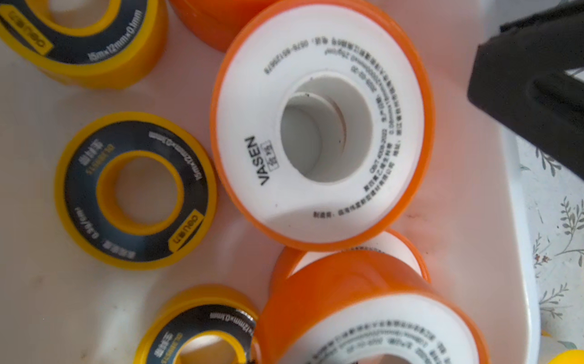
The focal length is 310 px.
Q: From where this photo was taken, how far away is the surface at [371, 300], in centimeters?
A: 7.4 centimeters
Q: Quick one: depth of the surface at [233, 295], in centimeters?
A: 12.7 centimeters
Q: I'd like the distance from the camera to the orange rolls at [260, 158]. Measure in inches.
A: 3.4 inches
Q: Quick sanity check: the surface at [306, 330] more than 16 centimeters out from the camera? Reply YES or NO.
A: NO
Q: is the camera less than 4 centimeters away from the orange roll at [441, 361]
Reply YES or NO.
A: NO
